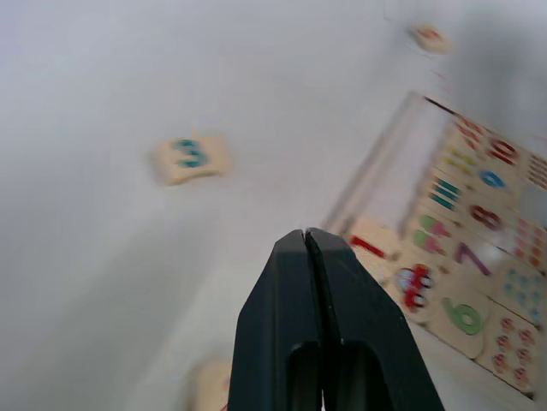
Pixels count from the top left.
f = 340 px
I want the one farther from the camera, the surface at (494, 203) or the surface at (472, 390).
Answer:
The surface at (494, 203) is deeper.
What's the z-distance of the surface at (457, 339) from the camera in cm?
Answer:
Roughly 16.2 cm.
At what distance from the camera does the surface at (446, 185) appear in cm?
Answer:
Depth: 21.9 cm.
distance from camera to the surface at (169, 394) in cm?
Answer:
It's roughly 13.0 cm from the lens.
Compute the depth of the surface at (512, 219) in camera coordinates. [cm]
Answer:
It's about 21.4 cm away.
Has the surface at (156, 170) got more than 30 cm of space between it and the camera?
Answer:
Nope.
